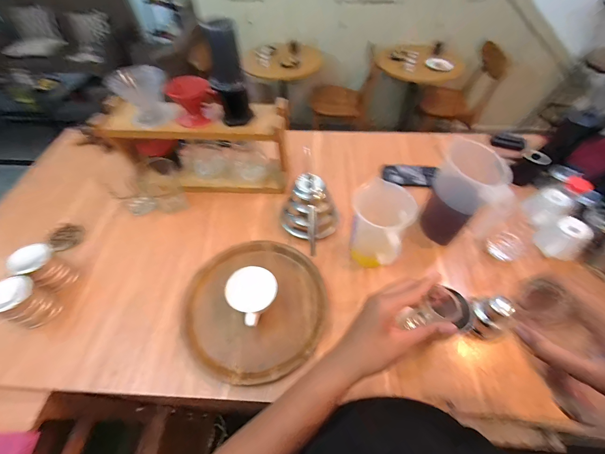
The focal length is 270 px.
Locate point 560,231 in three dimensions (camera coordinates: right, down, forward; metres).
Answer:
(0.569, 0.011, 0.593)

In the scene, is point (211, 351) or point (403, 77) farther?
point (403, 77)

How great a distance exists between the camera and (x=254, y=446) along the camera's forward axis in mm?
315

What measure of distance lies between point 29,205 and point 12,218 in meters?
0.05

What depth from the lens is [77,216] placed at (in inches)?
27.00

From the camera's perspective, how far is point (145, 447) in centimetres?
81.3

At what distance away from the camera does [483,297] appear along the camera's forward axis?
1.816ft

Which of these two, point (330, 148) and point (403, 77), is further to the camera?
point (403, 77)

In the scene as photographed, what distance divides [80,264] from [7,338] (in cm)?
17.7

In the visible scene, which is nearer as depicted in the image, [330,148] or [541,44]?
[330,148]

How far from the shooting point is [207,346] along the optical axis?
50.9 cm

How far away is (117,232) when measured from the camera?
2.194ft

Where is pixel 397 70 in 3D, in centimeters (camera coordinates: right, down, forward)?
(68.4, -113.0, 194.0)

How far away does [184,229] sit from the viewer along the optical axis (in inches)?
27.15

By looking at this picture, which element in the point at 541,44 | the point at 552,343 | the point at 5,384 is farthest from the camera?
the point at 541,44

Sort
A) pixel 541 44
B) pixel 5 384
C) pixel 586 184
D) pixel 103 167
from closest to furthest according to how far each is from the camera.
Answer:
pixel 5 384 → pixel 586 184 → pixel 103 167 → pixel 541 44

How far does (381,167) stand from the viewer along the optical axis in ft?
2.60

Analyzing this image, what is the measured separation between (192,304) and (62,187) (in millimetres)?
550

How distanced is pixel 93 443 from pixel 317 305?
0.94m

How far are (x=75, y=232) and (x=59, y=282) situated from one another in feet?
0.48

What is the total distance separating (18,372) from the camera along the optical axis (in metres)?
0.50

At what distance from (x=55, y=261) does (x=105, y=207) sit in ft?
0.58

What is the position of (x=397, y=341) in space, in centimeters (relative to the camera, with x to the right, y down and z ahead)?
(11.0, 13.3, 31.2)
